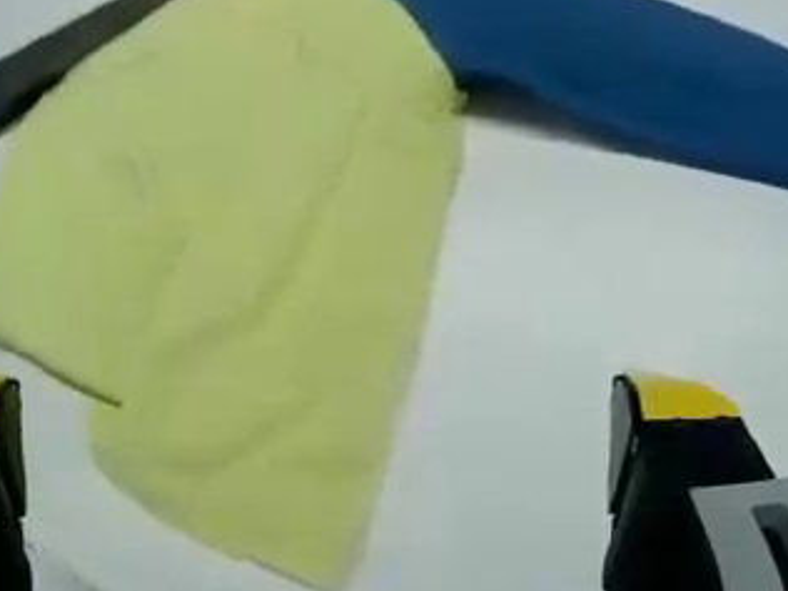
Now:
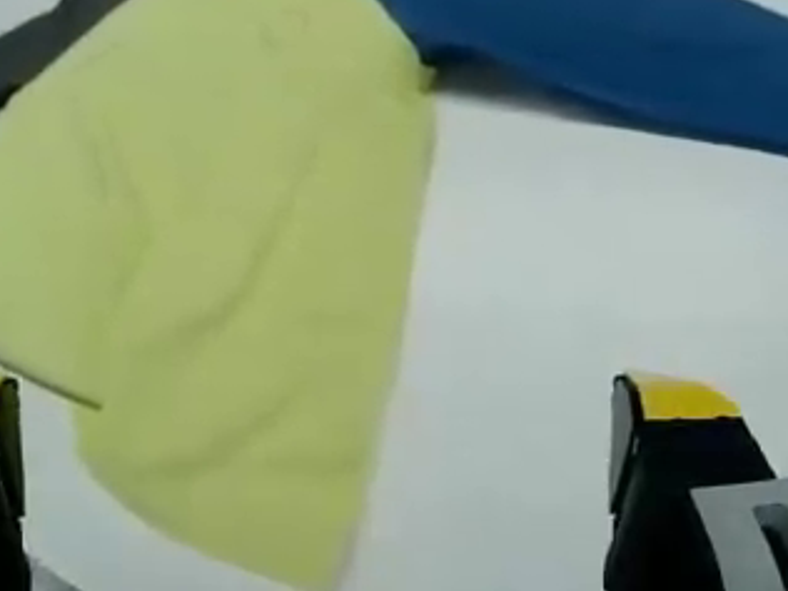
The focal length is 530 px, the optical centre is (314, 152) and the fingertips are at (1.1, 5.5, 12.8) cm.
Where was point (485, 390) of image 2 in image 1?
[496, 401]
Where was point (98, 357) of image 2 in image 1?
[118, 356]
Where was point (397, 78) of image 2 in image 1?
[429, 99]
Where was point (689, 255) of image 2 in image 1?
[700, 281]
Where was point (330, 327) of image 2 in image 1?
[350, 336]
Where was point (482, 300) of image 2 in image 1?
[500, 316]
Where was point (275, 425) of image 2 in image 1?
[290, 427]
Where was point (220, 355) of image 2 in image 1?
[240, 358]
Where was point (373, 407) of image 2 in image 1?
[387, 413]
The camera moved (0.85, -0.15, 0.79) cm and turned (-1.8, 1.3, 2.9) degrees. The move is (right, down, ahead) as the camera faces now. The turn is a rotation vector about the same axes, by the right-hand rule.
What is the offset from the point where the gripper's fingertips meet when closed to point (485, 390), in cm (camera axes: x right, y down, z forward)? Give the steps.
In image 1: (496, 401)
Lens distortion: too large to triangulate
Estimated depth ≈ 18.0 cm
Right of the camera ≈ 6.5 cm
Down from the camera ≈ 9.1 cm
Offset = (right, down, depth) − fingertips = (6.5, 9.1, 18.0) − (1.1, 5.5, 12.8) = (5.4, 3.6, 5.2) cm
Is that point where the fingertips would close? no
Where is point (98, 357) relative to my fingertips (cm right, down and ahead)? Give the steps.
In image 1: (118, 356)
Lens distortion: too large to triangulate
Estimated depth ≈ 23.9 cm
Right of the camera ≈ -11.0 cm
Down from the camera ≈ 10.5 cm
Offset = (right, down, depth) − fingertips = (-11.0, 10.5, 23.9) − (1.1, 5.5, 12.8) = (-12.1, 5.0, 11.1) cm
Is that point where the fingertips would close? no
